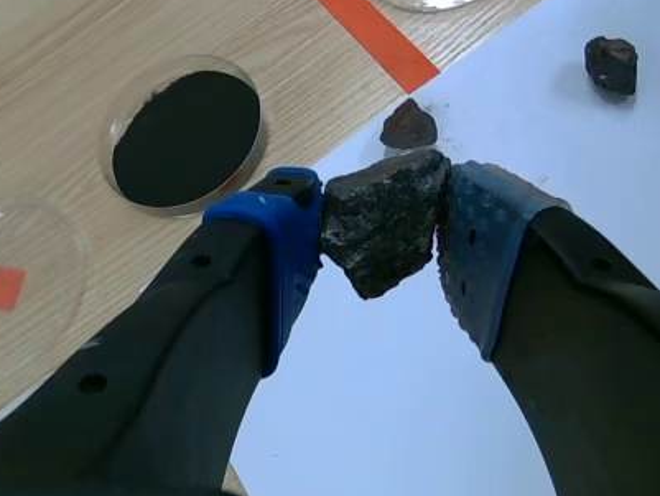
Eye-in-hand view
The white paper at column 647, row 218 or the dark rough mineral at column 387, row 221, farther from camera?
the white paper
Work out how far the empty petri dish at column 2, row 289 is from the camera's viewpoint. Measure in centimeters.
approx. 32.2 centimeters
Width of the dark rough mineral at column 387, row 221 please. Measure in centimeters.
approx. 2.8 centimeters
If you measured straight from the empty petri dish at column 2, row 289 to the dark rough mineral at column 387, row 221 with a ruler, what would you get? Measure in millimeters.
approx. 258 millimeters
